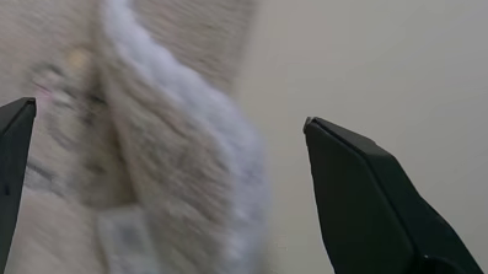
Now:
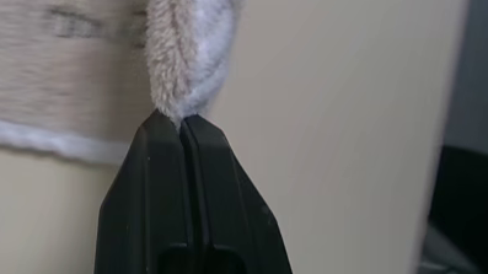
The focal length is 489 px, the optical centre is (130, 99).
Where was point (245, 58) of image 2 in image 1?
out of view
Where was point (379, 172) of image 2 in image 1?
out of view
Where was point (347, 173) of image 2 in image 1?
out of view
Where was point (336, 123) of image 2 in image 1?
out of view
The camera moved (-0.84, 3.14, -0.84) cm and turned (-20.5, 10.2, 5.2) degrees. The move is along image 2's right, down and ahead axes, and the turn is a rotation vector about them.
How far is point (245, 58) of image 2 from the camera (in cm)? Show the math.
In image 1: out of view, so can't triangulate
Depth by eye ~ 18.9 cm
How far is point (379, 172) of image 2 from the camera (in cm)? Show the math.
In image 1: out of view, so can't triangulate
Depth by eye ~ 18.9 cm
